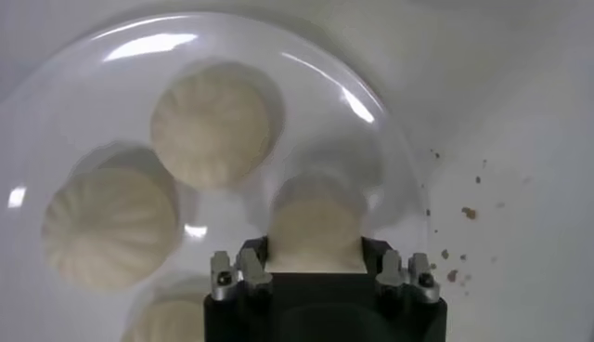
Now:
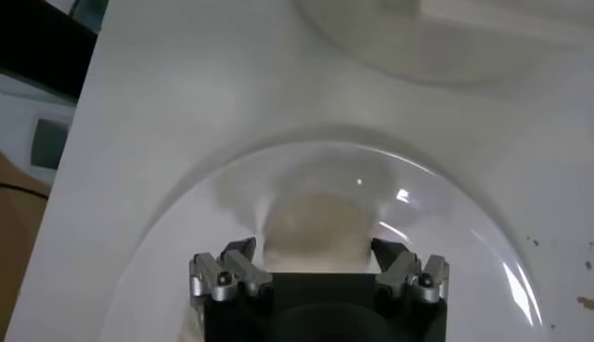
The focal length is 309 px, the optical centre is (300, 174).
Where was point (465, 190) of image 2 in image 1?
[379, 97]
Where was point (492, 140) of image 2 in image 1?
[415, 49]
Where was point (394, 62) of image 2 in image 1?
out of view
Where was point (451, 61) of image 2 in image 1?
out of view
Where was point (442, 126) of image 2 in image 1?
[367, 27]
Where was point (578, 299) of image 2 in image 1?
[463, 210]
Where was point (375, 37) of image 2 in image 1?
out of view
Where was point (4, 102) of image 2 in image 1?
out of view
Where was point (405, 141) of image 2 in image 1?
[325, 37]
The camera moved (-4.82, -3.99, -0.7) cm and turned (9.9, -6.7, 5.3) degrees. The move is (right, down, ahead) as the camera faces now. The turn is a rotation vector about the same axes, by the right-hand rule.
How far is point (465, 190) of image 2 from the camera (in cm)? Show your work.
Match in image 1: (379, 97)
Lens distortion: small
With the camera's turn undone = (379, 97) rotated by (-9.9, 6.7, -5.3) degrees = (411, 142)
Parallax in x = 411 - 465 = -54 px
Pixels from centre = 411 - 300 = 111 px
Depth = (focal length * move right - pixels from centre * move ahead) / parallax = (309 * (-4.82) - 111 * (-0.7)) / (-54) = (-1489.38 - (-77.7)) / (-54) = -1411.68 / (-54) = 26.1 cm
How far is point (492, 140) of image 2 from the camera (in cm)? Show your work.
Match in image 1: (415, 49)
Lens distortion: small
With the camera's turn undone = (415, 49) rotated by (-9.9, 6.7, -5.3) degrees = (440, 92)
Parallax in x = 440 - 492 = -52 px
Pixels from centre = 440 - 300 = 140 px
Depth = (focal length * move right - pixels from centre * move ahead) / parallax = (309 * (-4.82) - 140 * (-0.7)) / (-52) = (-1489.38 - (-98)) / (-52) = -1391.38 / (-52) = 26.8 cm
